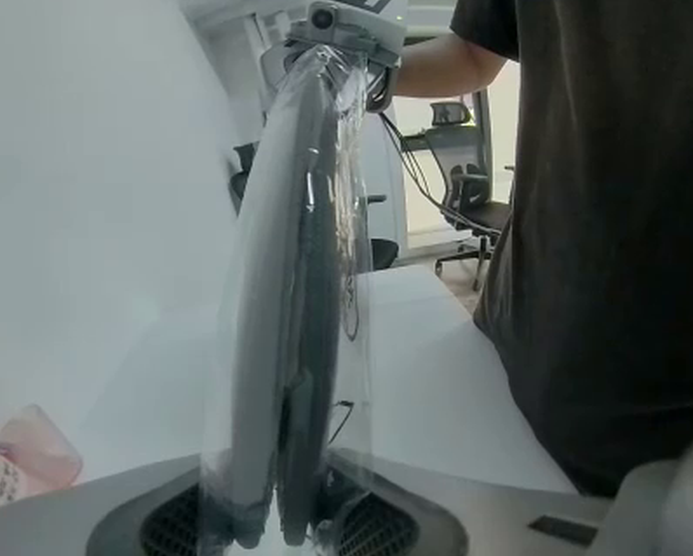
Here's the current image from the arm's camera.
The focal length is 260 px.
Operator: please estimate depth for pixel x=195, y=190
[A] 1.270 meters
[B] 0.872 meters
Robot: B
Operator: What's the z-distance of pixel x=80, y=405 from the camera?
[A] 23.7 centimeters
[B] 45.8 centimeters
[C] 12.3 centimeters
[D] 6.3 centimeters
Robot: A
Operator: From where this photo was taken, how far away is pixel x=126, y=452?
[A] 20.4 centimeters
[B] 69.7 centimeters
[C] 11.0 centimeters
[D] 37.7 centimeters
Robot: A
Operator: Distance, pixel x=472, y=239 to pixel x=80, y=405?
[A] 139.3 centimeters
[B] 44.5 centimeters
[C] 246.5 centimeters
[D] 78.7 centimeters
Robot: C
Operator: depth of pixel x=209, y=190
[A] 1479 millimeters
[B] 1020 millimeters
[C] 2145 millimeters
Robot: B
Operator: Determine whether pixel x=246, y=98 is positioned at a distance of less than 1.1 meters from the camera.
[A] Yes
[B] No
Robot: B
